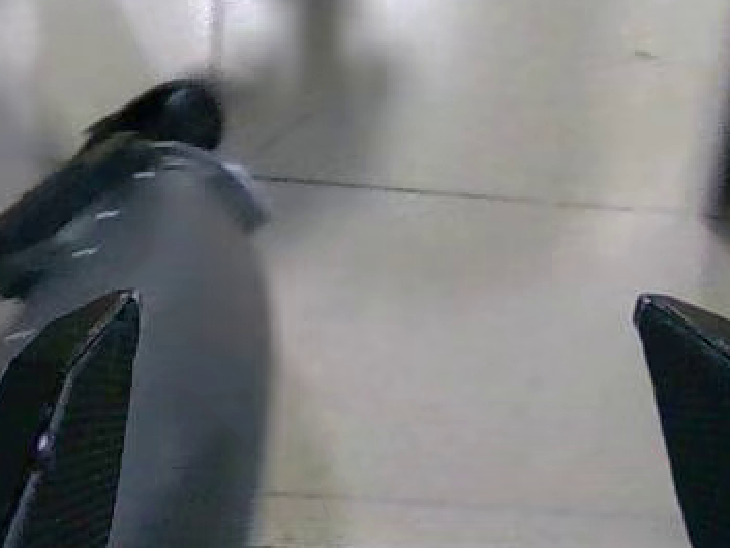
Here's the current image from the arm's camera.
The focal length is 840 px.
The floor @ (487, 36) sits 61 cm from the camera.
The surface at (668, 383) and the floor @ (487, 36) are 54 cm apart.
The distance between the lens and the surface at (462, 478) is 75 cm.
The surface at (668, 383) is more remote from the camera than the surface at (15, 422) by 3 cm.
The surface at (685, 110) lies at a distance from the surface at (15, 422) of about 62 cm.
